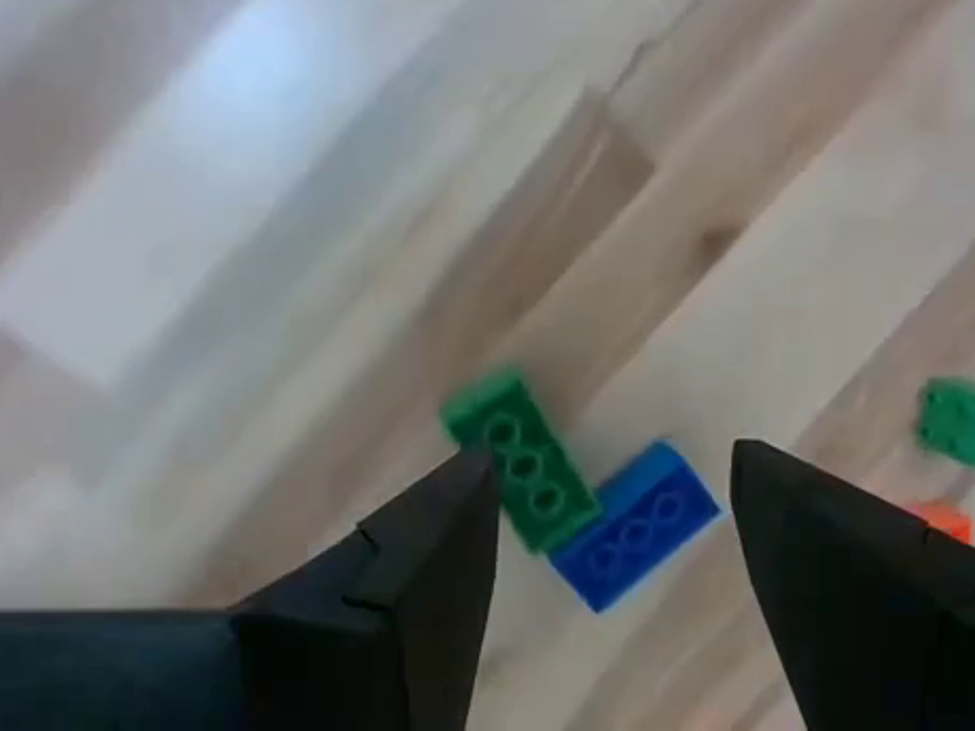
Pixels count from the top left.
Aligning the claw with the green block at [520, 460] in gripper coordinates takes 2 centimetres to the left and 6 centimetres down.
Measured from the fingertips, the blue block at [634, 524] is 16 centimetres away.
